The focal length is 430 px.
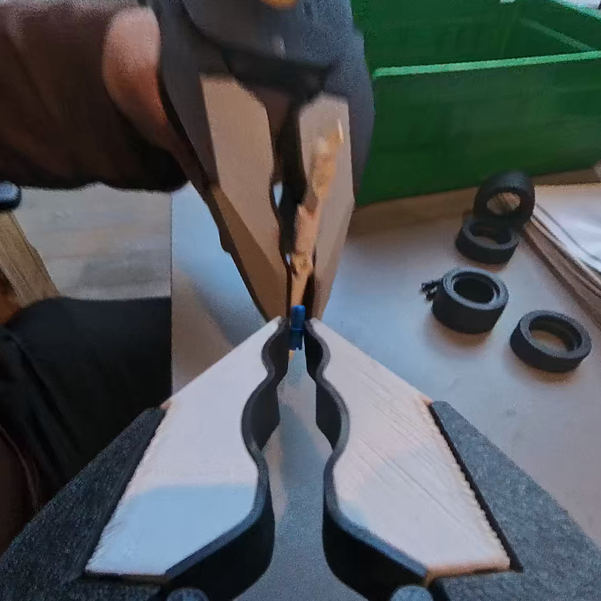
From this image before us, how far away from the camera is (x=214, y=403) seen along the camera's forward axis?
9.4cm

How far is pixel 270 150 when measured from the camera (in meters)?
0.18

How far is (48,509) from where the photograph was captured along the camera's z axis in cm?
6.8

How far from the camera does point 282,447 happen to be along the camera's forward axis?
214 millimetres

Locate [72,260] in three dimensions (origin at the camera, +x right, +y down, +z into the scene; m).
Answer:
(-0.727, -0.112, 1.415)

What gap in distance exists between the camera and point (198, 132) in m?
0.17

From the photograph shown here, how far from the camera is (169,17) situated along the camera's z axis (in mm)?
178

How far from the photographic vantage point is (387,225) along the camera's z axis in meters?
0.37

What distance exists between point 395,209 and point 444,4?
261 mm

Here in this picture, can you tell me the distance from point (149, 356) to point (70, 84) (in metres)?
0.21

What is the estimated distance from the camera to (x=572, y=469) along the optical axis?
8.23 inches

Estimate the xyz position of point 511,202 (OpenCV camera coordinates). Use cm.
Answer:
(17.8, -7.7, 38.1)

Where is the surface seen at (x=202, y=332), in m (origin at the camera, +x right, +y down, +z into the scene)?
(-0.062, 0.023, 0.271)

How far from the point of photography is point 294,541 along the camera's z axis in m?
0.18

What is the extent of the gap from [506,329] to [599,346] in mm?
58
